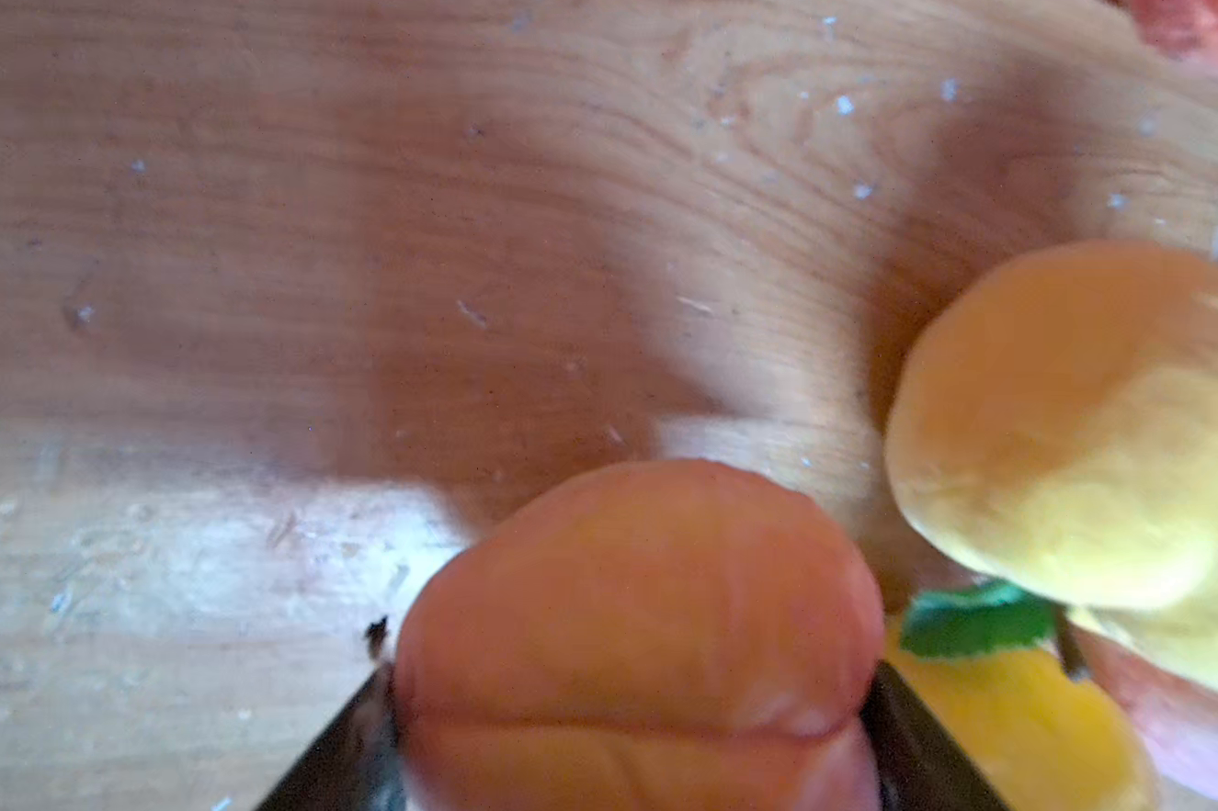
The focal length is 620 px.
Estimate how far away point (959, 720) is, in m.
0.13
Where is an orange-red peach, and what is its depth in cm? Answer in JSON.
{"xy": [642, 649], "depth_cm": 7.2}
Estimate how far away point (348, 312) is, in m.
0.11
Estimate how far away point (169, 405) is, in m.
0.11
